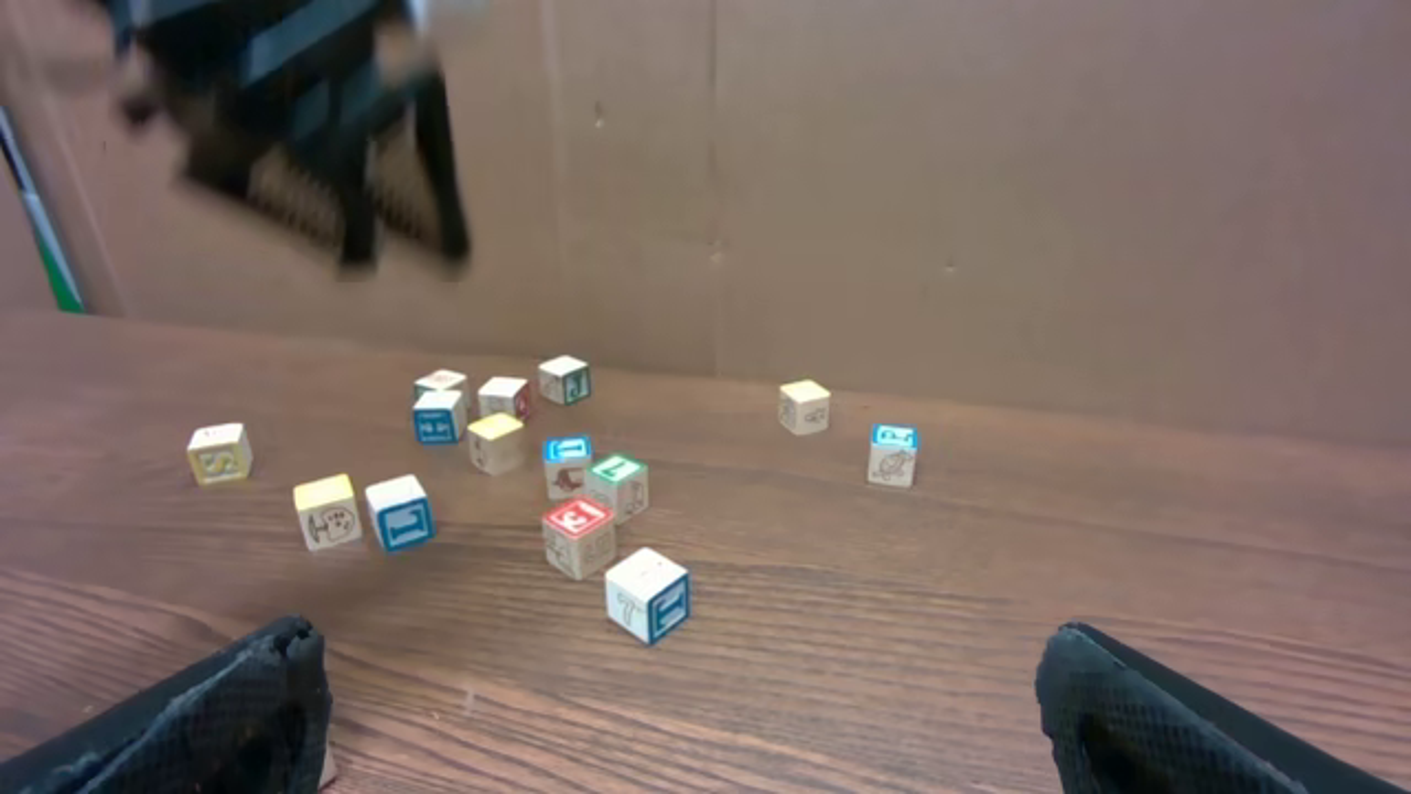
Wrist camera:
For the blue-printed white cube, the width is 44 mm.
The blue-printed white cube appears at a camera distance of 343 mm.
